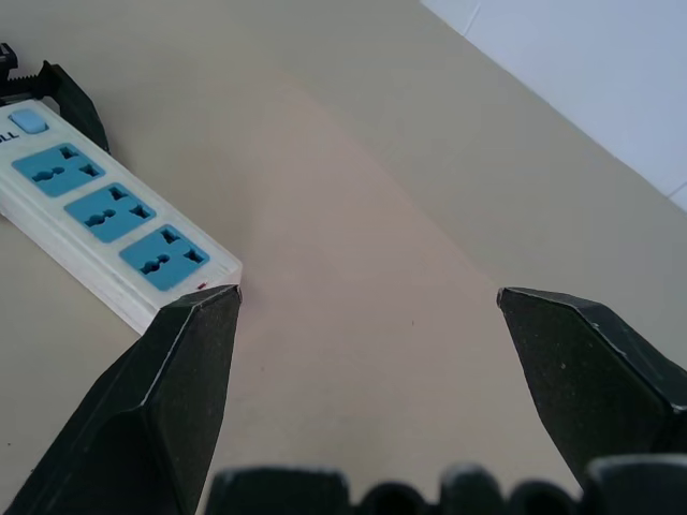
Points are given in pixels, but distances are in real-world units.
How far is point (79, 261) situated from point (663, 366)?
249 mm

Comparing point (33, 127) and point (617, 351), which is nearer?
point (617, 351)

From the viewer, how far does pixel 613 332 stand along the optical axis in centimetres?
6.8

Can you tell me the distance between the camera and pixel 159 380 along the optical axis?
6.1cm

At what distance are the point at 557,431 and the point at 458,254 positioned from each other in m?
0.305

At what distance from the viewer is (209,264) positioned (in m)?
0.238

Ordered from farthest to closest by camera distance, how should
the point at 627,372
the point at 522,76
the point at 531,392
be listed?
1. the point at 522,76
2. the point at 531,392
3. the point at 627,372

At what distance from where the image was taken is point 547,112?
1.895ft

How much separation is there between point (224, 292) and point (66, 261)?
194 millimetres

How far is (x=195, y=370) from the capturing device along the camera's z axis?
73mm

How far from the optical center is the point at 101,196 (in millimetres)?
241

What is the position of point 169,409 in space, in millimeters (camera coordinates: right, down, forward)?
(-25, 23, 63)

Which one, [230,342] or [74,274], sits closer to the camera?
[230,342]

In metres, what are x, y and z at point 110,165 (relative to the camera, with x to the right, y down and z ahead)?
(-0.139, -0.056, 0.256)

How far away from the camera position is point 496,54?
0.574 meters

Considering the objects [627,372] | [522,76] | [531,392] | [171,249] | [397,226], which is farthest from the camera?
[522,76]

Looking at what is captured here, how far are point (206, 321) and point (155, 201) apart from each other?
0.196 meters

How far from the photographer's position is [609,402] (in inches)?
2.58

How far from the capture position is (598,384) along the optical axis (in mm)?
68

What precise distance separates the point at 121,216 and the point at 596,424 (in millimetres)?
240

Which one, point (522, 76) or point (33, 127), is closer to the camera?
point (33, 127)

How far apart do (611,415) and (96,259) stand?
0.747 feet

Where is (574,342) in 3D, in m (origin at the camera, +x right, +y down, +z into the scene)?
(0.041, 0.015, 0.073)
